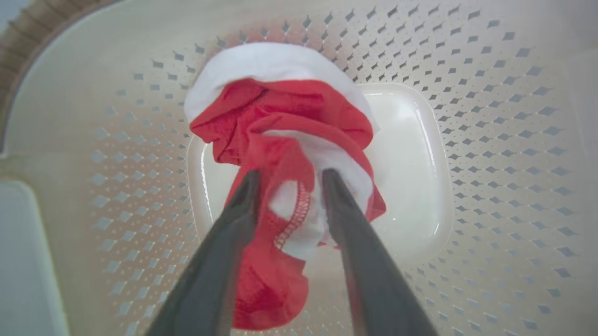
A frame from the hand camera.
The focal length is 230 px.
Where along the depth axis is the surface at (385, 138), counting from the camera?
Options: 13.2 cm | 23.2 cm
23.2 cm
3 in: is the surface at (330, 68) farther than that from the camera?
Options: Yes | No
Yes
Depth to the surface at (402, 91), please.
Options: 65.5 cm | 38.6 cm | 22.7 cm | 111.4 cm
22.7 cm
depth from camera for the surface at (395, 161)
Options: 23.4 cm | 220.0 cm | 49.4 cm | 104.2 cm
23.4 cm
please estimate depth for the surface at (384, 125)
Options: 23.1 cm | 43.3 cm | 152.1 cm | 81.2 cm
23.1 cm
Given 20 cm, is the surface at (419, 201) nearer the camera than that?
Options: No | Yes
No
